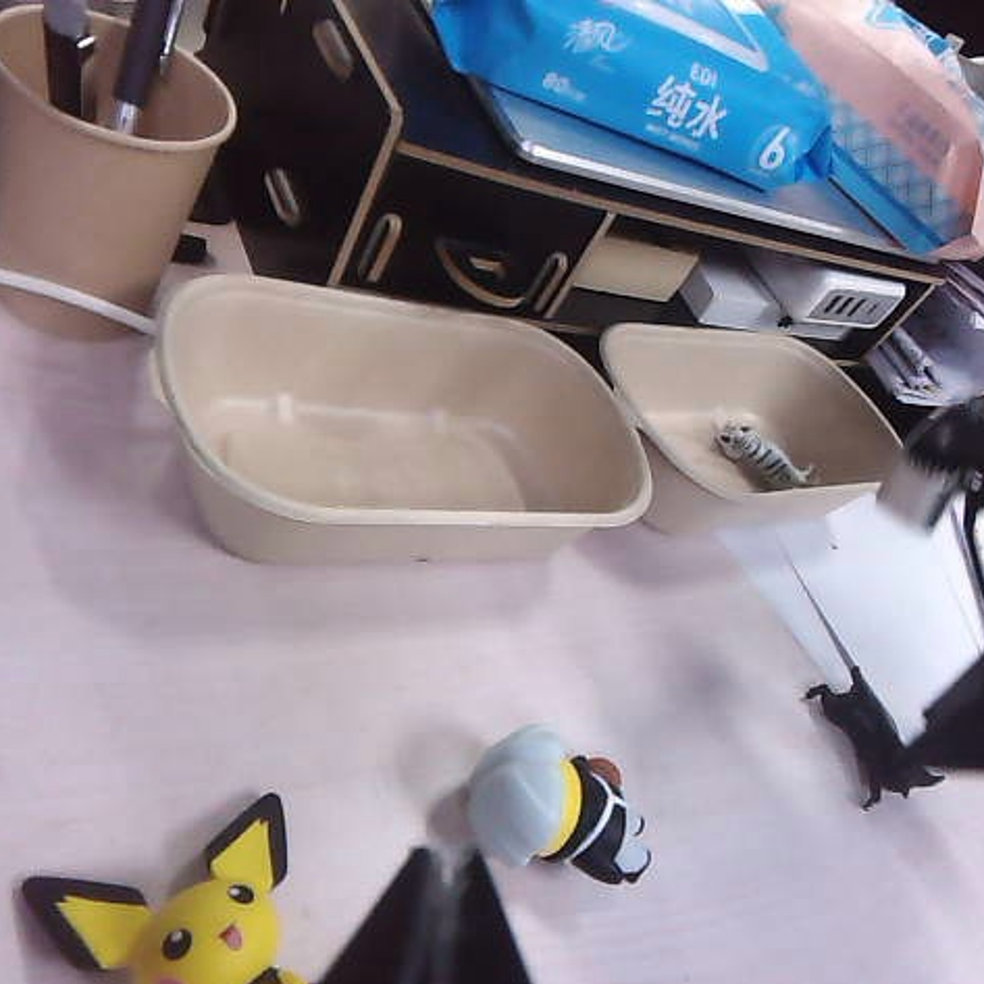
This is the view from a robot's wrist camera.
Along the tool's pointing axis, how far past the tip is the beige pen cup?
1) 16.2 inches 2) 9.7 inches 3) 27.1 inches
2)
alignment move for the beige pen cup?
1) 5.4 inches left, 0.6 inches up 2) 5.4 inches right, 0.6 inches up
1)
